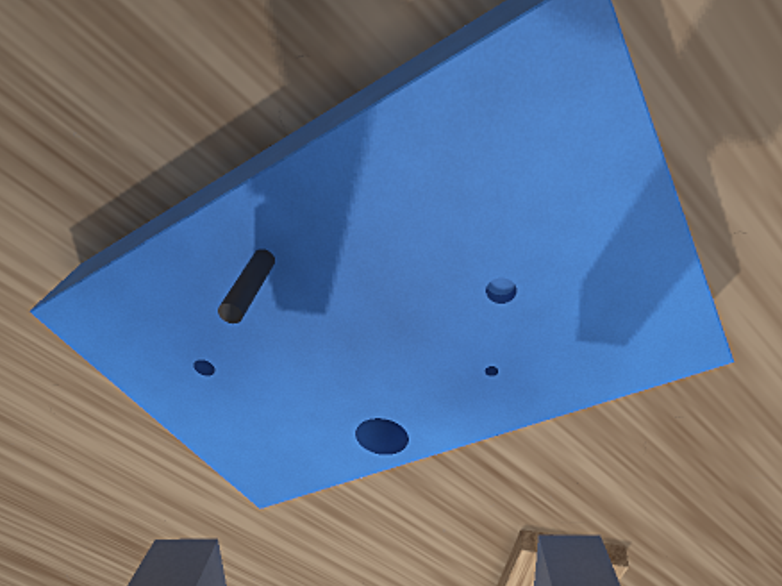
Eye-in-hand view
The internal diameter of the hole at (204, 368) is 0.007 metres.
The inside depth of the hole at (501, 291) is 0.004 metres.
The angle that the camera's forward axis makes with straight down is 35°.
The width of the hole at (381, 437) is 0.019 metres.
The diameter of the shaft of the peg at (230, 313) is 0.006 metres.
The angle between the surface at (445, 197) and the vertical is 90°.
